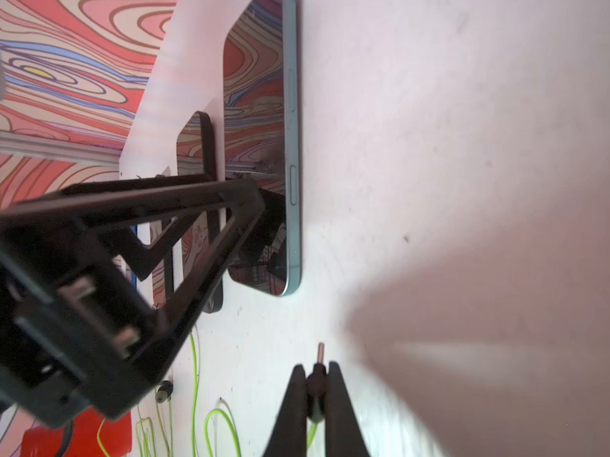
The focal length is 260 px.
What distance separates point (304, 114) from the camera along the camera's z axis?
12.9 cm

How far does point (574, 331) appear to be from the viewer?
5.6 cm

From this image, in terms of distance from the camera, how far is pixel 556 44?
57 mm

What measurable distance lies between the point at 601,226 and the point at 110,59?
580mm

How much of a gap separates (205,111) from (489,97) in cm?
22.7

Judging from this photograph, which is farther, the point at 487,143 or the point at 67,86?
the point at 67,86

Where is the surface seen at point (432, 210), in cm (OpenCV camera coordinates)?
(4.0, -0.5, 8.0)

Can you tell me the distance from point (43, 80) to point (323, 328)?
0.64 m

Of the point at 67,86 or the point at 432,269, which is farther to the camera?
the point at 67,86

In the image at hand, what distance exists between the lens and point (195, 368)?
0.25 meters

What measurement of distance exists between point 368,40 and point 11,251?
5.16 inches

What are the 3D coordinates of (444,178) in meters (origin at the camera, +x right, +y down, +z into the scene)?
(0.042, -0.014, 0.077)

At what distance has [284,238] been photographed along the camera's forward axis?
13.1cm

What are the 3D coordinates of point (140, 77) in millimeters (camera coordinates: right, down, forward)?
(-280, -243, 469)

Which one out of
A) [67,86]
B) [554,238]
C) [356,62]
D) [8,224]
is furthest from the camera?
[67,86]

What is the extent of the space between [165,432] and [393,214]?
41.5 cm

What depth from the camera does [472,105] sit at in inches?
2.76

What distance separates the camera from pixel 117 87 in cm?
49.1

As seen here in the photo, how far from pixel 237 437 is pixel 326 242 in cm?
16.0

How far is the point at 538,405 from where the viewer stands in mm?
61

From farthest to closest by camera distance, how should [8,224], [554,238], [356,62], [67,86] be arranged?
[67,86] > [356,62] > [8,224] > [554,238]

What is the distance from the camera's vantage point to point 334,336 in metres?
0.12

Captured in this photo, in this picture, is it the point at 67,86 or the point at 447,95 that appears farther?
the point at 67,86
